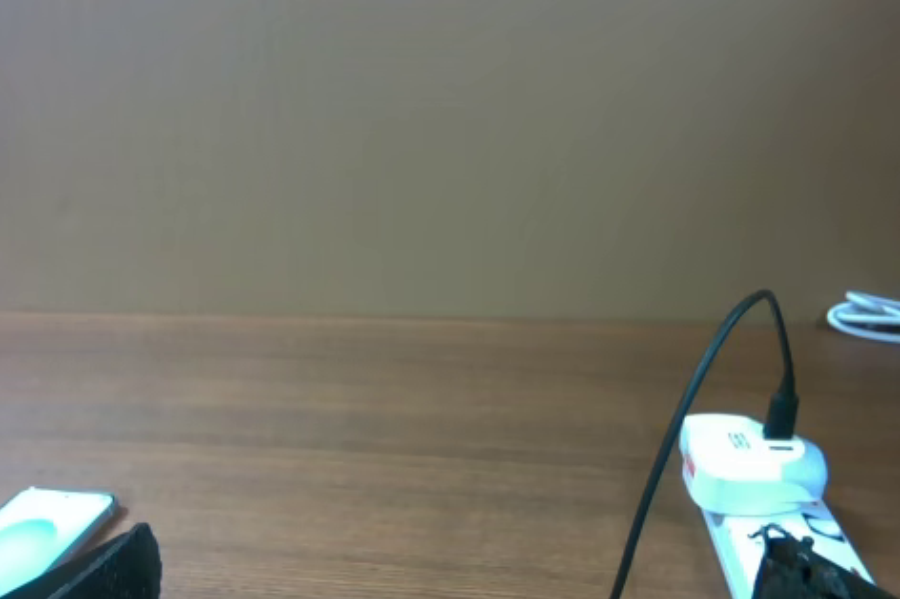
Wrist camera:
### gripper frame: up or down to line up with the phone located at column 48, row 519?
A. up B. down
B.

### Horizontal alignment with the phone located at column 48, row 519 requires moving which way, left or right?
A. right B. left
B.

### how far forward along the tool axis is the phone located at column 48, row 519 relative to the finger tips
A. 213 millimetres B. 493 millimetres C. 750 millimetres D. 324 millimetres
A.

